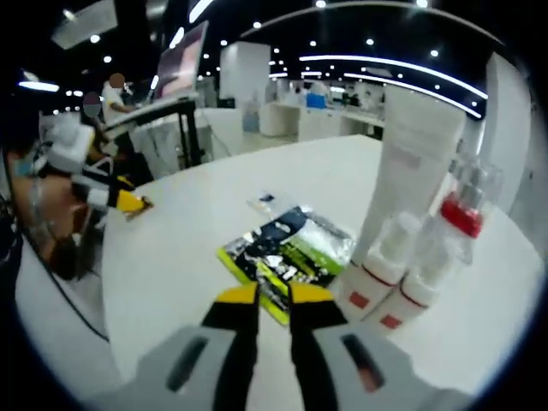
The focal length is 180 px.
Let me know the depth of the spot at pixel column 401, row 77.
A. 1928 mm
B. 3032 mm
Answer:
B.
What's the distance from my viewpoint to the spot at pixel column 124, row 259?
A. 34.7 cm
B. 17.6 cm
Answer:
B.
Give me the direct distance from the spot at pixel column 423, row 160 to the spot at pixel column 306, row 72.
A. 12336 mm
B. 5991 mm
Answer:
B.
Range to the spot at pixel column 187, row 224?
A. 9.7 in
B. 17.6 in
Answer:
A.
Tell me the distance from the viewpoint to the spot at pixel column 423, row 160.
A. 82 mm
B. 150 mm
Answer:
A.
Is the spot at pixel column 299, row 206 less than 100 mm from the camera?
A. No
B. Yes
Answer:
A.
